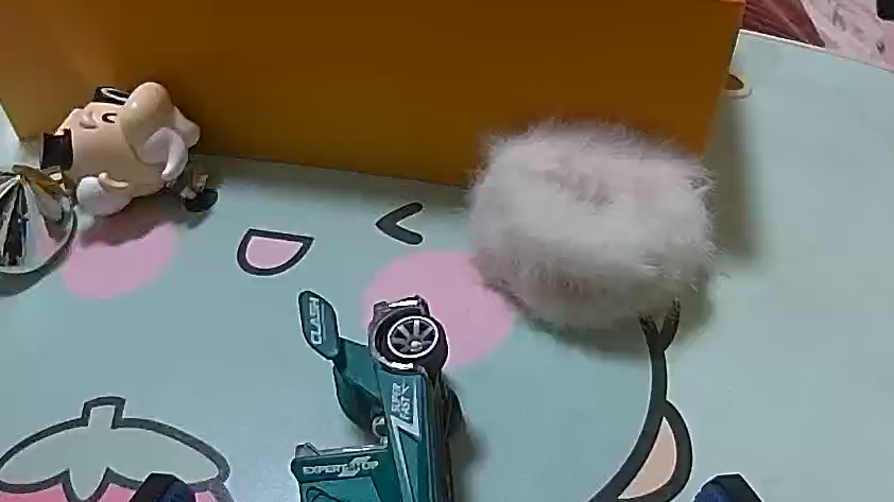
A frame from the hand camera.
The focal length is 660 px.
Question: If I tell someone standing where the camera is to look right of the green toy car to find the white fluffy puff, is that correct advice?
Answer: Yes

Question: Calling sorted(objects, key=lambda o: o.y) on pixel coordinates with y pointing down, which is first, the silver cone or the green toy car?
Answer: The silver cone

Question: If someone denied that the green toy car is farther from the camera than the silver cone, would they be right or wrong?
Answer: Right

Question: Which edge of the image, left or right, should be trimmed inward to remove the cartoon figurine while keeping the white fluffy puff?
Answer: Left

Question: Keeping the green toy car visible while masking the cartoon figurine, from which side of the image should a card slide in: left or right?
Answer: Left

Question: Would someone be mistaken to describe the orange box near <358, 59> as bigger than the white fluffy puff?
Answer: No

